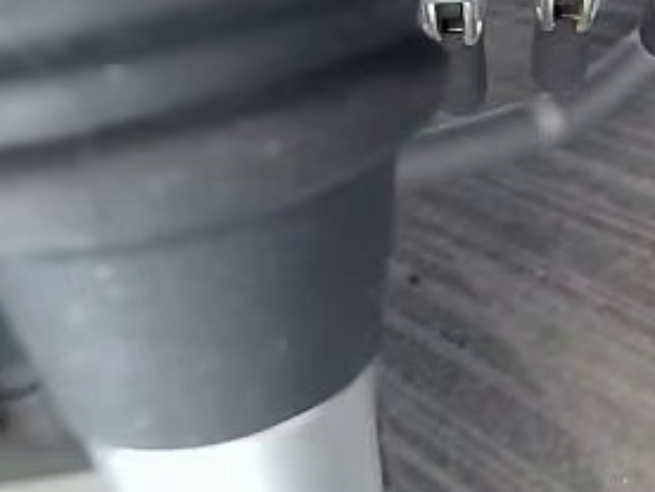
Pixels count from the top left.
**Question:** Is the distance from the camera to pixel <342, 488> smaller than the distance from the camera to pixel <528, 317>?
**Answer:** Yes.

**Question:** Depth to pixel <454, 490>, please. Use centimetres.
**Answer:** 63.3 cm.

**Question:** Tell me the distance from the viewpoint to pixel <632, 357>. Use centimetres.
**Answer:** 55.0 cm.

**Question:** Is pixel <307, 103> at a shallower depth than pixel <404, 426>?
**Answer:** Yes.

**Question:** what is distance between pixel <535, 383> and pixel <307, 103>
Use centimetres.
**Answer:** 58.3 cm.

**Question:** Give the depth of pixel <535, 383> relative to the camera. Use centimetres.
**Answer:** 59.4 cm.

